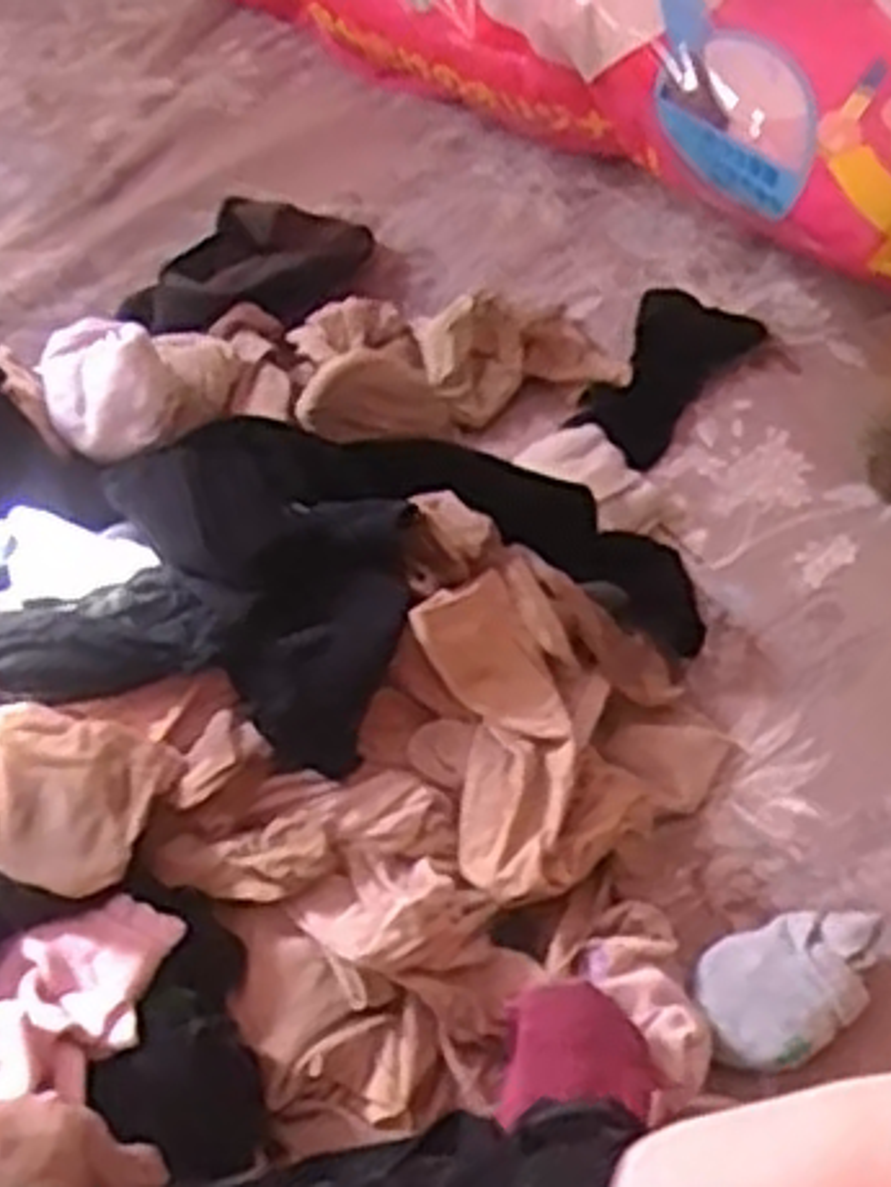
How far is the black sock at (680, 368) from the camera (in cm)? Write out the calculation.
Edge pixels: (735, 313), (633, 469)
True span ≈ 10.8 cm
Span in the image = sqrt((735 - 633)^2 + (469 - 313)^2) = 186 px
Focal length ≈ 1450 px
Depth = focal length * true span / span in the image = 1450 * 10.8 / 186 = 84.2 cm
